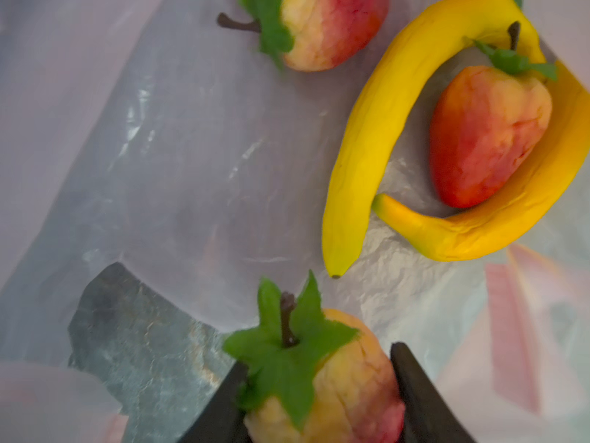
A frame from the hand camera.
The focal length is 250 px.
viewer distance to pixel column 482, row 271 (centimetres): 17
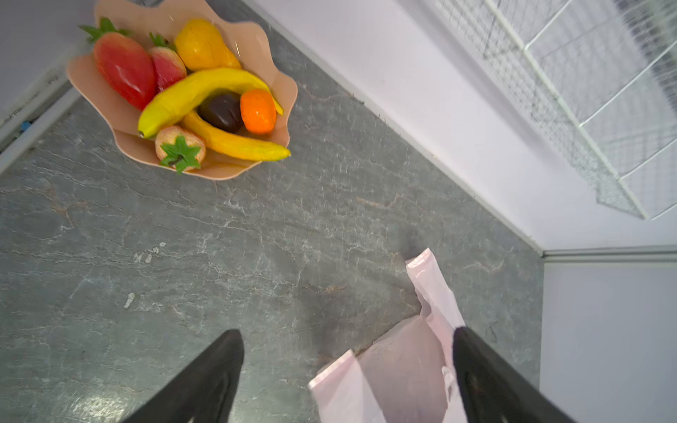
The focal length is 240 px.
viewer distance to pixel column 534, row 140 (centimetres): 49
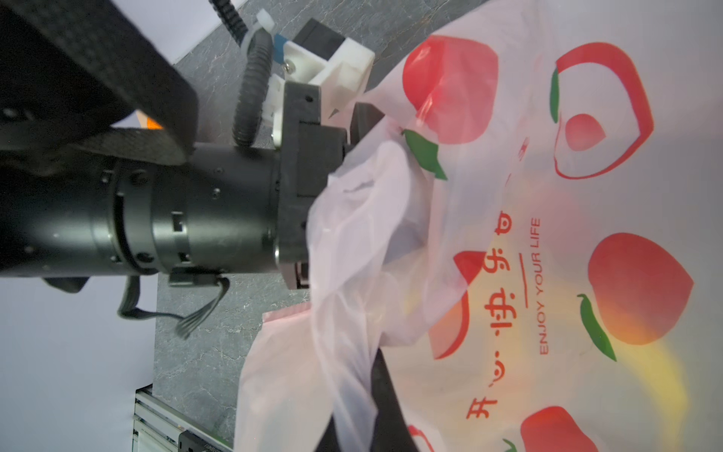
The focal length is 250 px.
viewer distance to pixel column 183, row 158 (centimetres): 8
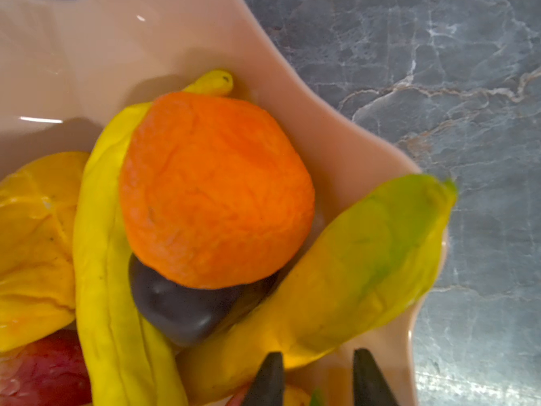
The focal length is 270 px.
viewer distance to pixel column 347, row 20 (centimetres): 13
